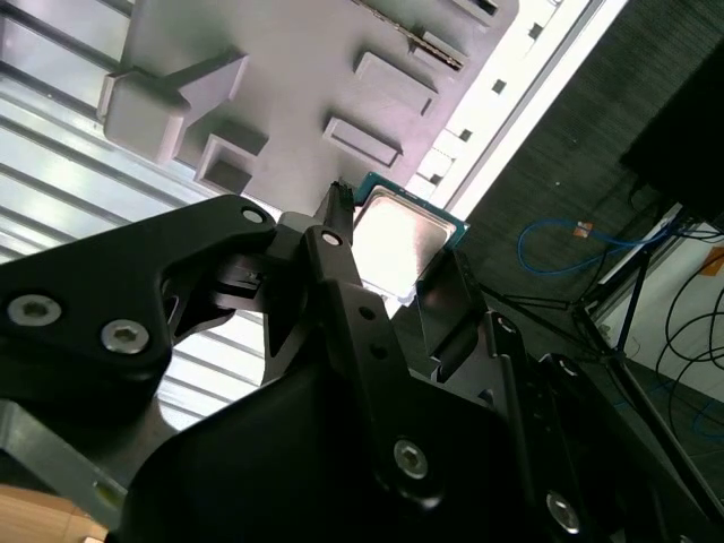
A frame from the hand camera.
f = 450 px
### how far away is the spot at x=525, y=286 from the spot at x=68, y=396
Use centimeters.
149 cm or so.

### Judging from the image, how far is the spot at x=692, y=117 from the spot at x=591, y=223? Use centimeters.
My estimate is 36 cm.

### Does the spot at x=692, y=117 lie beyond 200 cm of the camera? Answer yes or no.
no

